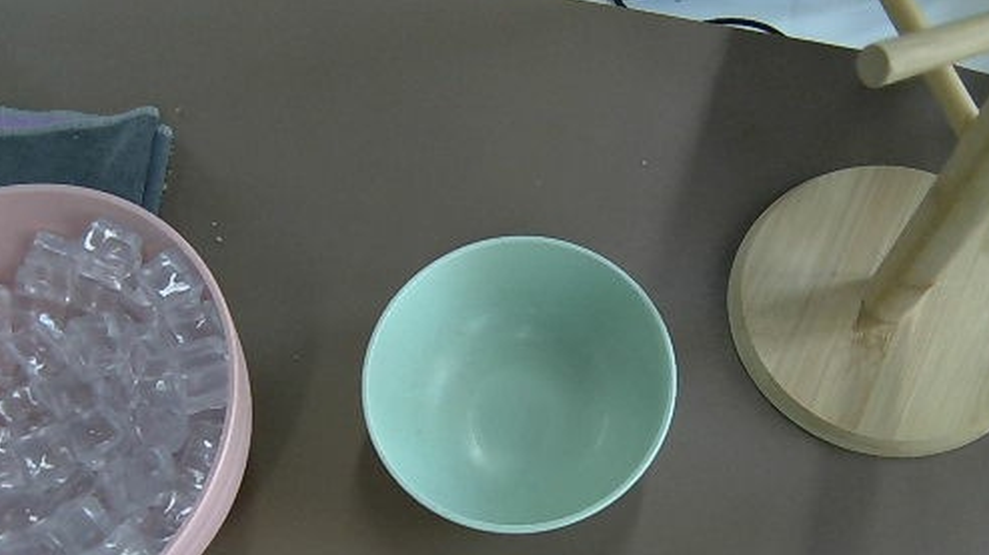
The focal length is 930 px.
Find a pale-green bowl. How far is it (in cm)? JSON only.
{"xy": [519, 375], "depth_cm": 44.4}
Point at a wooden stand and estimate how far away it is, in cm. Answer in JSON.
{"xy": [887, 297], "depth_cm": 41.8}
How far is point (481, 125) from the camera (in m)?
0.502
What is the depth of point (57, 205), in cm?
39.7
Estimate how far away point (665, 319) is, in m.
0.460
